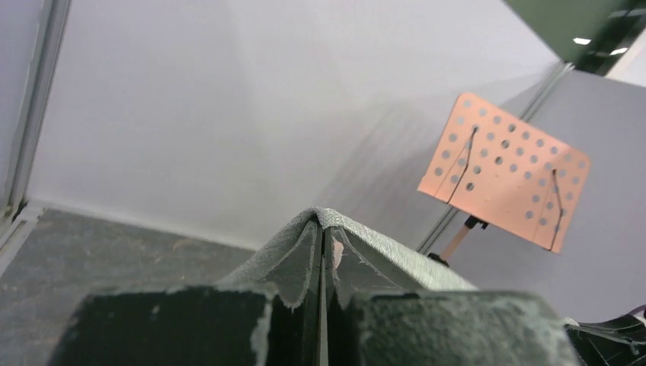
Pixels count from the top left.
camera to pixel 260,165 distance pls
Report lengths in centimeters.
88.9 cm.
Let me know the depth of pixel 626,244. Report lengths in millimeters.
770 mm.
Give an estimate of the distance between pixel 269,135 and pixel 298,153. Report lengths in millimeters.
98 mm.
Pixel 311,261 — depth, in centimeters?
9.4 cm.
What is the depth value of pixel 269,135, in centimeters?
85.6 cm.
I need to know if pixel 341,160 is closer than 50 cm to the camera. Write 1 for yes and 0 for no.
0
